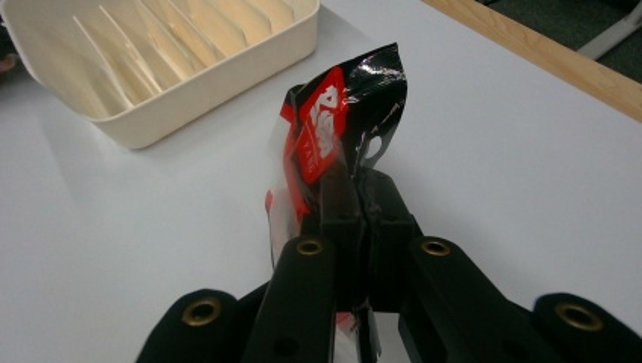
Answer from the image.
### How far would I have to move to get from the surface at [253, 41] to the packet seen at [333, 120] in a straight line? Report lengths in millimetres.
around 271 millimeters

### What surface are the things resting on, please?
A white tabletop

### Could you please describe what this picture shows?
A black gripper holds a shiny black and red packet above a white surface, with a cream-coloured container with dividers nearby.

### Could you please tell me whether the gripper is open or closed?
The gripper is closed on the packet.

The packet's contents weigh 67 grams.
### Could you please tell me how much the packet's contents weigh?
The packet's contents weigh 67 grams.

